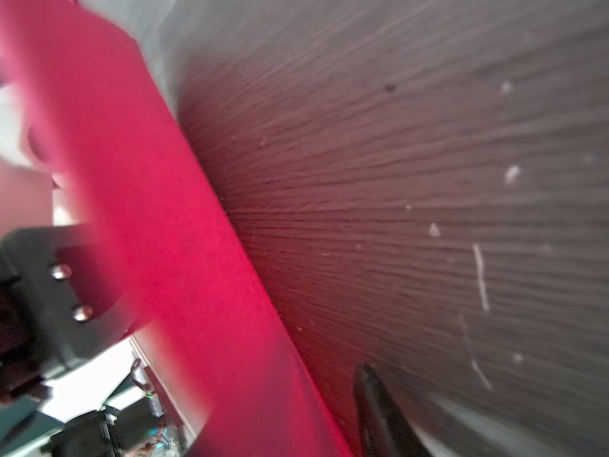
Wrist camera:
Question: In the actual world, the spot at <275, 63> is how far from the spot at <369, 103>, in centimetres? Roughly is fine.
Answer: That's roughly 5 cm.

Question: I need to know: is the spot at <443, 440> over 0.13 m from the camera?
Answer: no

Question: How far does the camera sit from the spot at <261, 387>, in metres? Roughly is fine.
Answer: Approximately 0.11 m.

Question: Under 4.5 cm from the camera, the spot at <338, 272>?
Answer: no

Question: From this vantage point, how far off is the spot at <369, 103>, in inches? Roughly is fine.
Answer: It's roughly 3 in from the lens.

